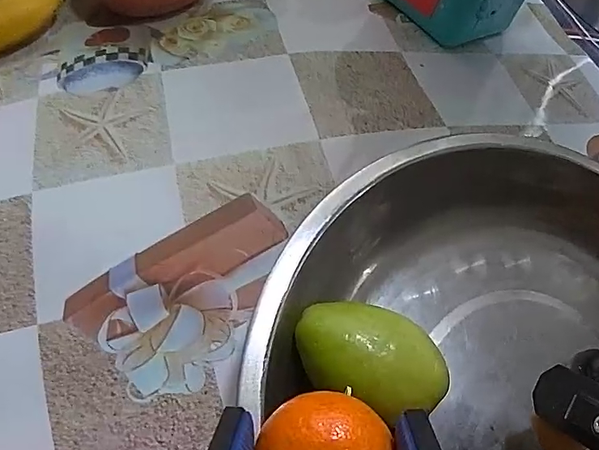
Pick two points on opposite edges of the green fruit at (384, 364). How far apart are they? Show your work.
Actual span ≈ 5.5 cm
Endpoints: (298, 320), (445, 396)
Span in pixels = √((445 − 298)² + (396 − 320)²) = 165 px
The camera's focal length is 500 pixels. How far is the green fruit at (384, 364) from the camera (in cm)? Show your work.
Distance from the camera = focal length × actual span / span in pixels = 500 × 5.5 / 165 = 16.7 cm
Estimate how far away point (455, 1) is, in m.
0.239
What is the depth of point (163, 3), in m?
0.235
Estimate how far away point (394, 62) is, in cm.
25.7
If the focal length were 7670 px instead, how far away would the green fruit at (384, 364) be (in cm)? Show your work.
Distance from the camera = focal length × actual span / span in pixels = 7670 × 5.5 / 165 = 255.7 cm
